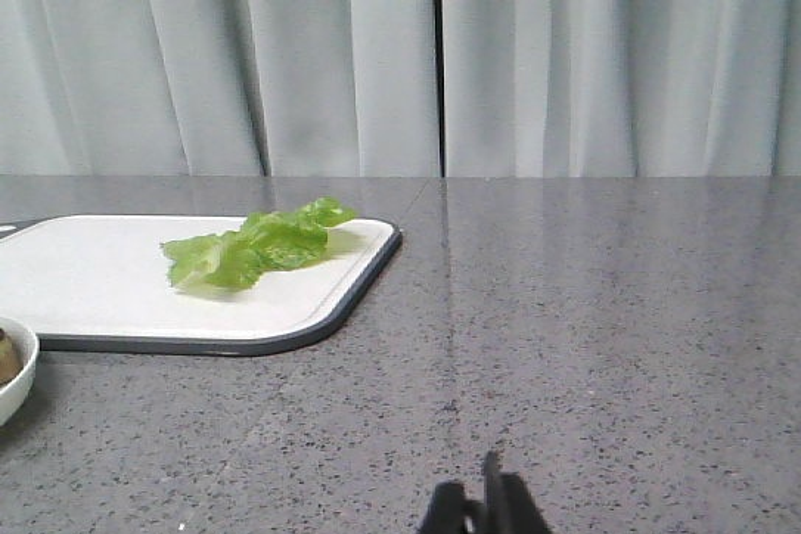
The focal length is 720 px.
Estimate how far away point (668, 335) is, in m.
0.397
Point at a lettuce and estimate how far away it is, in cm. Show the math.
Location: (252, 244)
Opposite edges: (168, 278), (354, 216)
Apparent span = √((354 - 168)² + (278 - 216)²) = 196 px
True span ≈ 13.5 cm
Depth = focal length × true span / apparent span = 720 × 13.5 / 196 = 49.6 cm
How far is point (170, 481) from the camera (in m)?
0.285
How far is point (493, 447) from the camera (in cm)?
30.2
